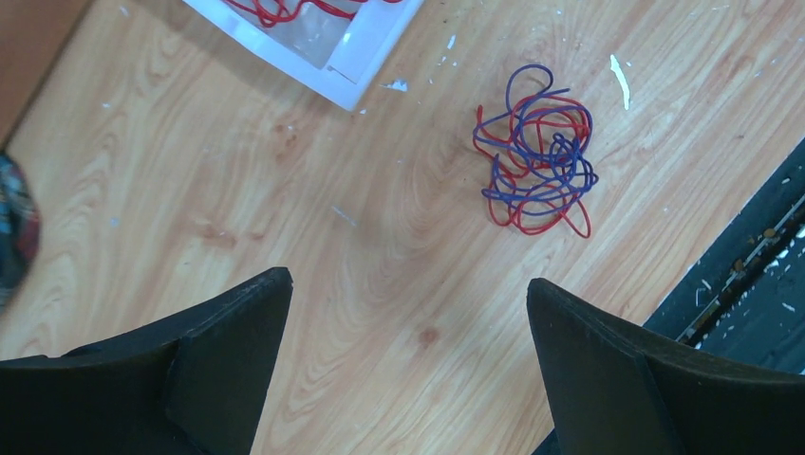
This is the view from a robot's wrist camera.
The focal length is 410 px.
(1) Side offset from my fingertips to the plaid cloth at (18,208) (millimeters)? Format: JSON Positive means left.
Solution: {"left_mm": 289}
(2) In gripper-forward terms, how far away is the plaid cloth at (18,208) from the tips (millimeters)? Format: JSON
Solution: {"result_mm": 117}
